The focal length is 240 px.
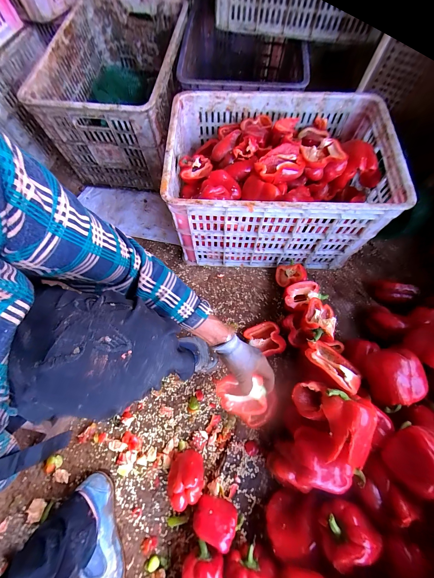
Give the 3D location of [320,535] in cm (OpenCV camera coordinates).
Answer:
(18.4, 44.0, 42.2)

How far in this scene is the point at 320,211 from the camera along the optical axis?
47.3cm

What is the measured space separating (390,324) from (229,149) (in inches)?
22.86

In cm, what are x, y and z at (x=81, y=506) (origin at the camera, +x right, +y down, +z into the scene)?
(-25.7, 41.5, 45.1)

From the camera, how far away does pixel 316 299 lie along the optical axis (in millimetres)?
605

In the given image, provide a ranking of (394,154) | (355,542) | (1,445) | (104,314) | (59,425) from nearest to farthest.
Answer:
(104,314), (1,445), (355,542), (394,154), (59,425)

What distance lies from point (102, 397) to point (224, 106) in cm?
68.8

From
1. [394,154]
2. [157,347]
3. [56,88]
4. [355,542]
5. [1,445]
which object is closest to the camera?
[157,347]

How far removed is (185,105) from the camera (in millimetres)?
607

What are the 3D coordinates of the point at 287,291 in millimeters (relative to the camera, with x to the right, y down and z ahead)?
(186, 6, 625)

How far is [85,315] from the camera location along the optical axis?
0.635 ft

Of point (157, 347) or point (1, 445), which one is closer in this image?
point (157, 347)

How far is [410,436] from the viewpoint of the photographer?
407 mm

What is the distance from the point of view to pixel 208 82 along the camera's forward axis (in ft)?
1.918

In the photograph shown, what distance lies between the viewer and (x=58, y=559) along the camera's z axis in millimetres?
385

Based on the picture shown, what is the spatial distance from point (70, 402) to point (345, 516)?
508 mm

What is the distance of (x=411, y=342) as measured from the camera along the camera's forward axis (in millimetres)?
561

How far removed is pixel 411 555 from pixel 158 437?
0.495 m

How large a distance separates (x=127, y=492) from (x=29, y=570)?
0.199 metres

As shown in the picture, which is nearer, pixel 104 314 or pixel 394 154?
pixel 104 314

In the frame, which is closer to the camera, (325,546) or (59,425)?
(325,546)

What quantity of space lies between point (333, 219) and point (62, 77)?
0.907 meters

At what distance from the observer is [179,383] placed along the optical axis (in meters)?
0.619
